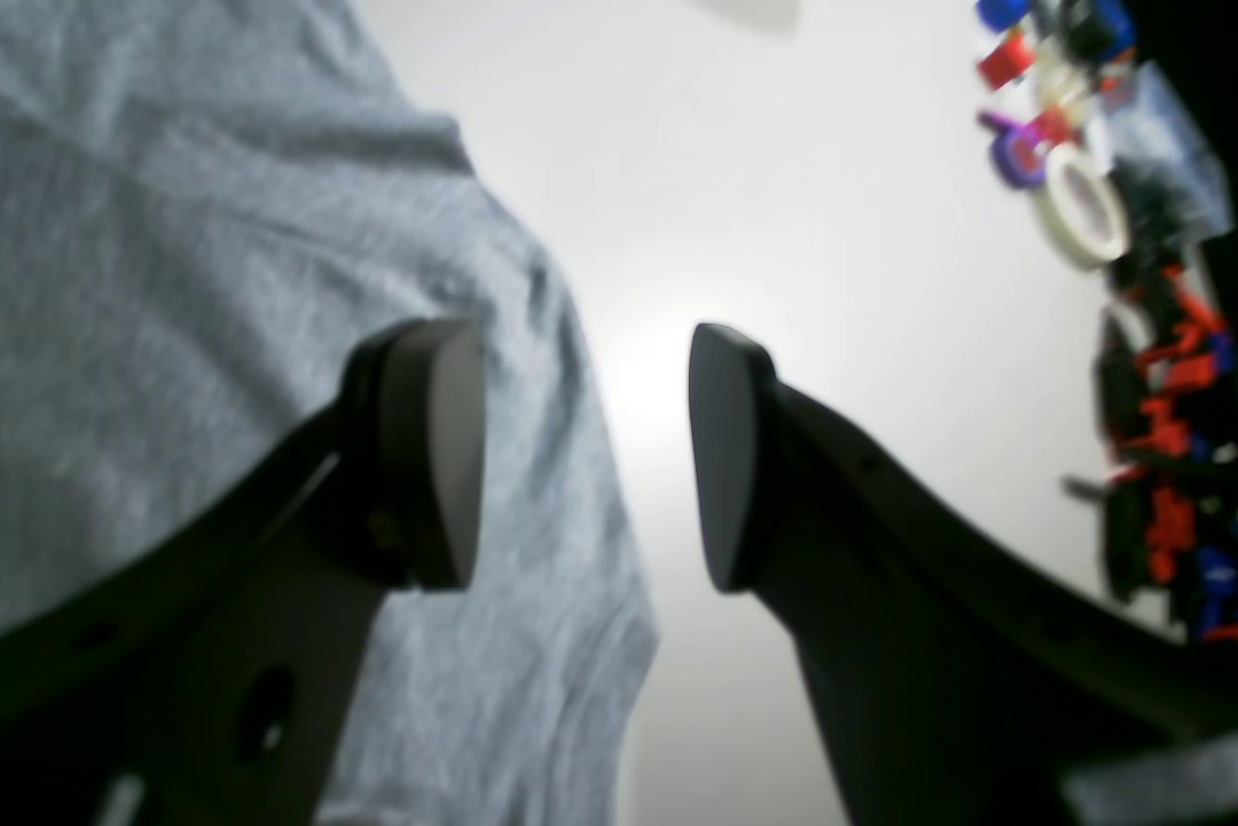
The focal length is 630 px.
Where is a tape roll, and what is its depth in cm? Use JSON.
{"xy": [1080, 208], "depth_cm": 57.0}
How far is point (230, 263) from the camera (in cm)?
22.4
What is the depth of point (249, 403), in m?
0.215
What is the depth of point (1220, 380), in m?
0.509
